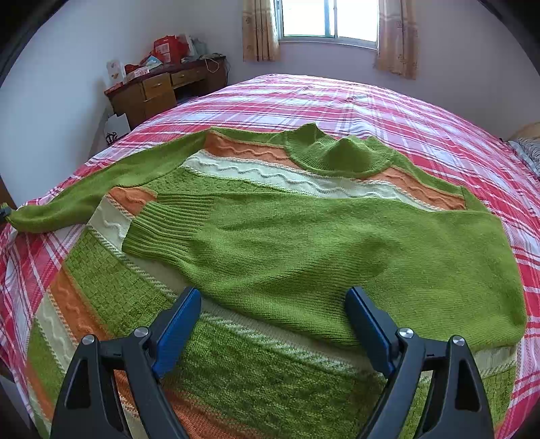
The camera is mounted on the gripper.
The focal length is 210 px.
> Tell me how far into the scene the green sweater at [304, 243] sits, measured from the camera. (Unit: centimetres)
12.7 cm
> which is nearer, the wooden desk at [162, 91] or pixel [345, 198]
Pixel [345, 198]
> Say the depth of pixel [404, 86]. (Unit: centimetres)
120.0 cm
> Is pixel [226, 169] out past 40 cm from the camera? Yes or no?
No
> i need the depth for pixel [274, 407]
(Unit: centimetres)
6.9 cm
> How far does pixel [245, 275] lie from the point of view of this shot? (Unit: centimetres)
11.7 cm
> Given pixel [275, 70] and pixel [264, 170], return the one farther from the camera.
Pixel [275, 70]
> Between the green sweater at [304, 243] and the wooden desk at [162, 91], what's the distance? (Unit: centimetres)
176.2 cm
